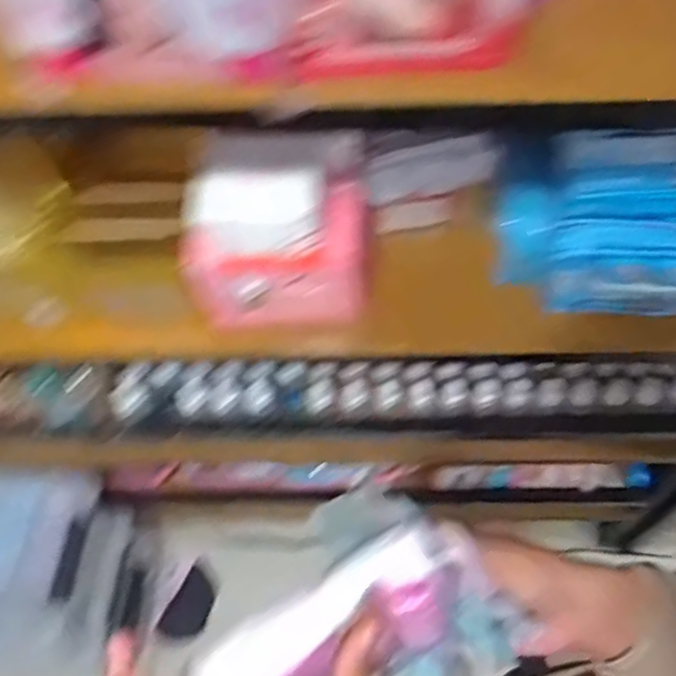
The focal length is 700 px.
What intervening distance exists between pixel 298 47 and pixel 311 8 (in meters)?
0.03

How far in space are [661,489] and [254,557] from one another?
0.81 m

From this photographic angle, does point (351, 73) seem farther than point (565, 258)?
No

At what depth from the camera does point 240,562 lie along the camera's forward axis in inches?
58.19

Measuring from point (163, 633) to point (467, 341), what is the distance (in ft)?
3.14

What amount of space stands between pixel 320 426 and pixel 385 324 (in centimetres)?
18.9

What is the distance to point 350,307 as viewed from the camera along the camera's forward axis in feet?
2.30

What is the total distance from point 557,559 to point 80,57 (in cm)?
39.9

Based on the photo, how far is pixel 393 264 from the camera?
82.0cm

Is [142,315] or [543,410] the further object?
[543,410]

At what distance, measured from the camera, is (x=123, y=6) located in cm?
37.6

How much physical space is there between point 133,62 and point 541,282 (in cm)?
42.5

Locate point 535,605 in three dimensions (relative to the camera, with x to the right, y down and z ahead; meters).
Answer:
(0.117, 0.158, 0.413)

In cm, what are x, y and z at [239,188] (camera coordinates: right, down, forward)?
(-7.7, -11.9, 56.3)

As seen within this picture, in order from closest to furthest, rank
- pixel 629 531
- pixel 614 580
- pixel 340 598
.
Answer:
pixel 340 598
pixel 614 580
pixel 629 531

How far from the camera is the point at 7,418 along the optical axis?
0.95 metres

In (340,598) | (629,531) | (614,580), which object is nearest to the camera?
(340,598)

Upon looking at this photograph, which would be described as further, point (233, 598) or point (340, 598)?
point (233, 598)

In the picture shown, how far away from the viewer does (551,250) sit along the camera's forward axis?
635 millimetres

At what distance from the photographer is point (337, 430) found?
38.01 inches

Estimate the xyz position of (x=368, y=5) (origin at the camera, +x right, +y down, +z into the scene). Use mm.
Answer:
(16, -177, 368)

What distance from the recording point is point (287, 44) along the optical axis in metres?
0.39

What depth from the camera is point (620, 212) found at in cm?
60.9
